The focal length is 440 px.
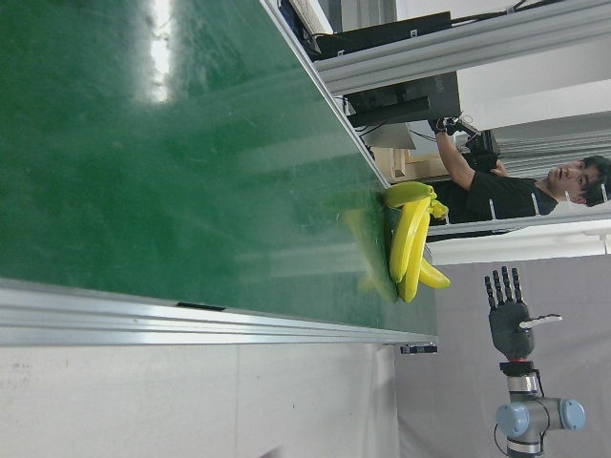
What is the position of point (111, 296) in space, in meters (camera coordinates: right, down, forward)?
(-0.081, 0.028, 0.181)

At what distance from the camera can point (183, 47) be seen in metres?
0.244

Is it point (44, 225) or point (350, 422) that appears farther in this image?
point (350, 422)

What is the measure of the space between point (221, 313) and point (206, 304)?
0.055ft

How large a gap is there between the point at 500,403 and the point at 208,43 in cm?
161.2

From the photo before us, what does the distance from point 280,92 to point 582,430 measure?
62.28 inches

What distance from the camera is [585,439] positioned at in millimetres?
1403

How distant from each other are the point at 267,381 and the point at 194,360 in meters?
0.214

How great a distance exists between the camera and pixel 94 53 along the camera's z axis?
182mm

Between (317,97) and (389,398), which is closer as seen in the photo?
(317,97)

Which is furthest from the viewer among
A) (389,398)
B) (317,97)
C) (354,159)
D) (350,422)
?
(389,398)

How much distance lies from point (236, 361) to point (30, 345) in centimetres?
52.8

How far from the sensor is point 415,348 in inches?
53.50

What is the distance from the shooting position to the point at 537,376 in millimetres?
1197

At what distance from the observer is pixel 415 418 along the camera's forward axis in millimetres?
1615

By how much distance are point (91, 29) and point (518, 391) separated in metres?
1.319

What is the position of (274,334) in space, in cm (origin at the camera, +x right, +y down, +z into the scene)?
(-2.3, 7.6, 31.7)

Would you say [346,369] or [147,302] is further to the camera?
[346,369]

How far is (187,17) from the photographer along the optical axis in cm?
25.1

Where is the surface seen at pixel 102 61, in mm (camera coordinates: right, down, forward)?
(-87, -71, 186)

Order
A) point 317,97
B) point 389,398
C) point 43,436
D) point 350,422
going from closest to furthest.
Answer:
point 43,436 → point 317,97 → point 350,422 → point 389,398

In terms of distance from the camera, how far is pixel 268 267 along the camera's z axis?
317mm

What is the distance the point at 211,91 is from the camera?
0.267m
